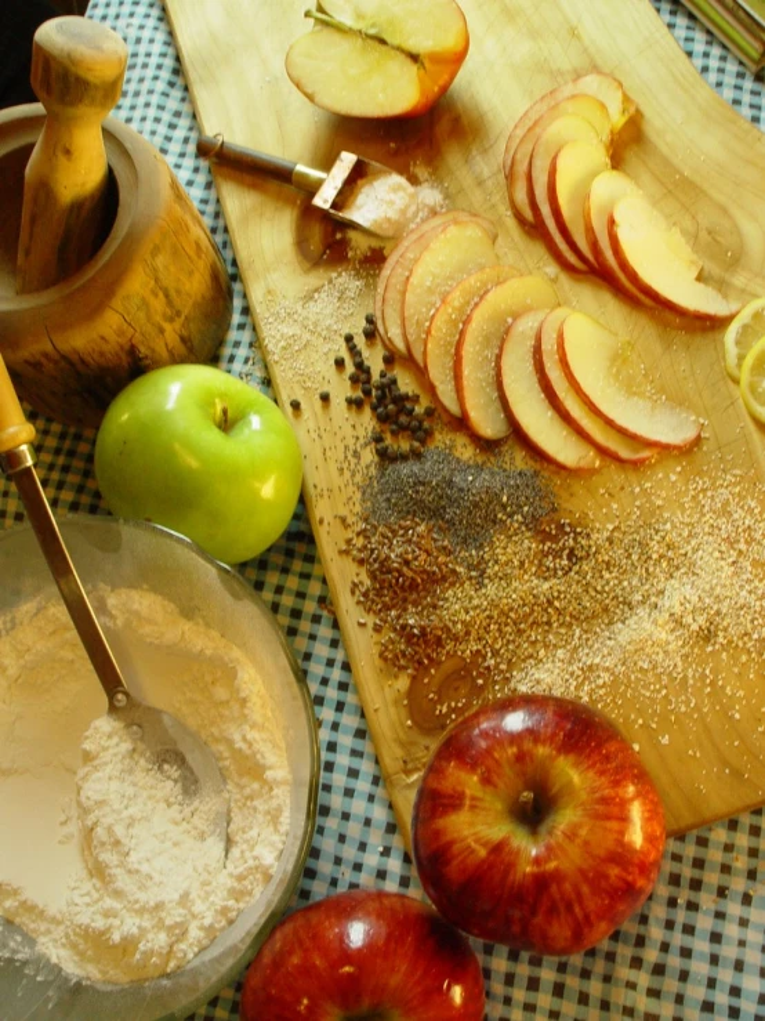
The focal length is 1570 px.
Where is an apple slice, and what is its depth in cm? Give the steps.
Location: (489, 347)
Edge pixels: (468, 427), (517, 277)
Size in pixels = sqrt((517 - 468)^2 + (427 - 277)^2) = 158 px
Actual size: about 5.9 cm
Depth = focal length * actual size / size in pixels = 1570 * 5.9 / 158 = 58.6 cm
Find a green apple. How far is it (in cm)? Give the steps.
Location: (200, 459)
Edge pixels: (109, 406), (292, 511)
Size in pixels = sqrt((292 - 109)^2 + (511 - 406)^2) = 211 px
Actual size: about 7.4 cm
Depth = focal length * actual size / size in pixels = 1570 * 7.4 / 211 = 55.1 cm
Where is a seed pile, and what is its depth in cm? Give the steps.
Location: (456, 498)
Edge pixels: (362, 493), (554, 500)
Size in pixels = sqrt((554 - 362)^2 + (500 - 493)^2) = 192 px
Actual size: about 7.1 cm
Depth = focal length * actual size / size in pixels = 1570 * 7.1 / 192 = 58.1 cm
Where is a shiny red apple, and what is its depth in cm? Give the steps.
Location: (537, 825)
Edge pixels: (485, 706), (587, 947)
Size in pixels = sqrt((587 - 485)^2 + (947 - 706)^2) = 262 px
Actual size: about 8.2 cm
Depth = focal length * actual size / size in pixels = 1570 * 8.2 / 262 = 49.1 cm
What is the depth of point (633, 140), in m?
0.616
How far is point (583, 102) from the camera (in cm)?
60.7
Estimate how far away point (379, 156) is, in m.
0.629
